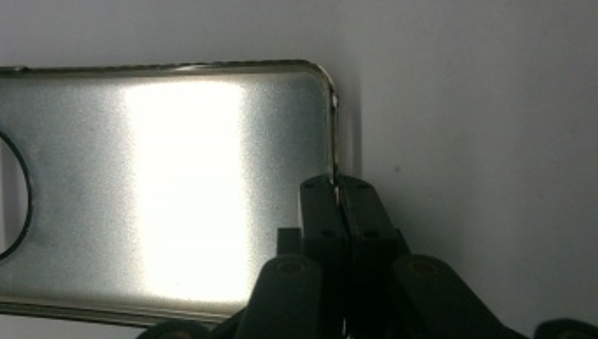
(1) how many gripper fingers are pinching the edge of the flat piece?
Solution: there are two fingers pinching it.
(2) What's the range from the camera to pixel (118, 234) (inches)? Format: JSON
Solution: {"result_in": 5.0}
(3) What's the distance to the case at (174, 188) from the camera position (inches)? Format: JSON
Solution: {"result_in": 4.6}
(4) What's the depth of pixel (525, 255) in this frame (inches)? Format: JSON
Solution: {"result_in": 3.8}
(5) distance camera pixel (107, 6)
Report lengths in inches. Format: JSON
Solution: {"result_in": 5.7}
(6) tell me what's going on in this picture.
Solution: a black gripper has its jaws closed at the edge of a flat, silvery-grey piece that looks like a phone case, with rounded corners and a round cutout on the left. a bright patch of light shines across its middle. it's all on or over a plain pale grey surface.
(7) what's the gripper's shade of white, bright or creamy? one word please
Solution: black
